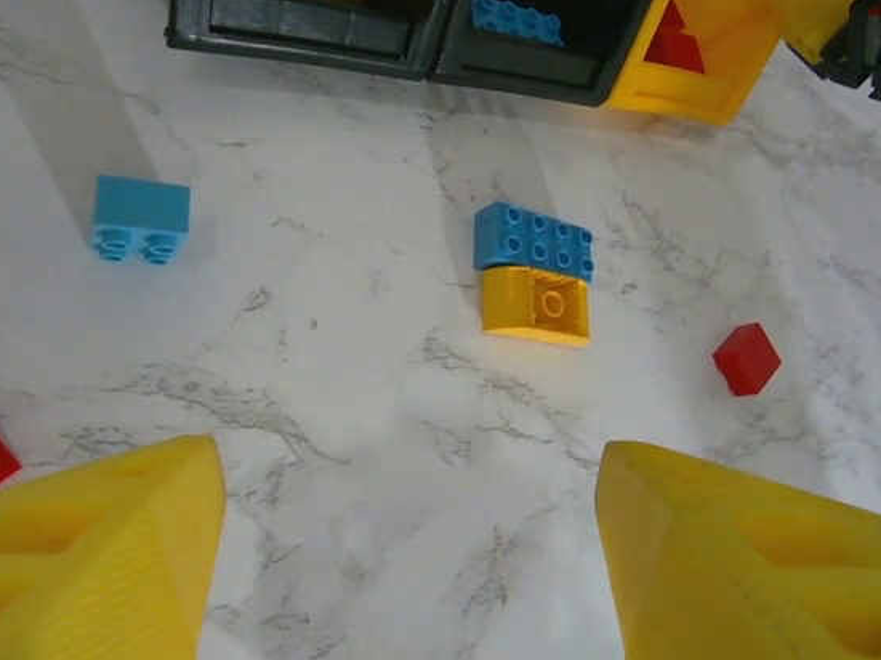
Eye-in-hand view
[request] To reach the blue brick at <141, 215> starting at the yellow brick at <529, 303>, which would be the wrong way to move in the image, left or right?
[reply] Right
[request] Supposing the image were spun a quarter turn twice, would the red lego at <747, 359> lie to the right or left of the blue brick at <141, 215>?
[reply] Left
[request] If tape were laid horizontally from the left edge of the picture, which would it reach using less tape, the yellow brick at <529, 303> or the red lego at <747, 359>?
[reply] The yellow brick
